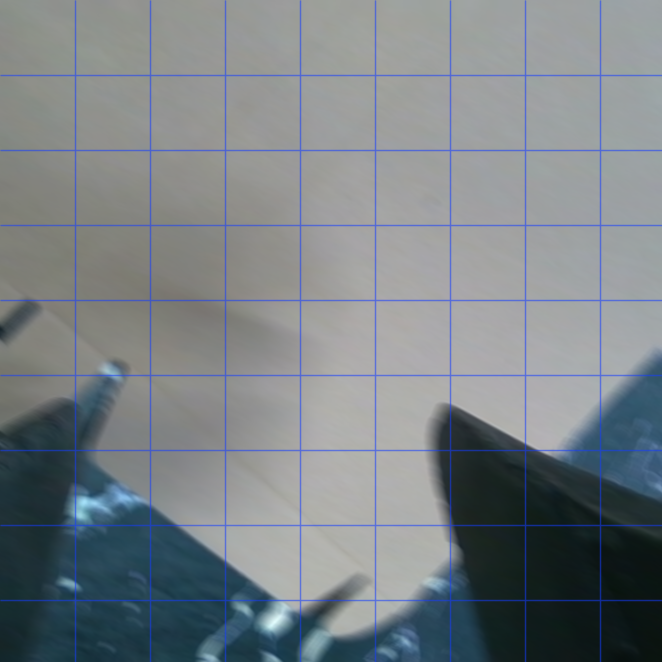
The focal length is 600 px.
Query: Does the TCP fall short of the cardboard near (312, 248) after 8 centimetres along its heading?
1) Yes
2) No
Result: 2
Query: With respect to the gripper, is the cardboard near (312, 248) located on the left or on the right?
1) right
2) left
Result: 1
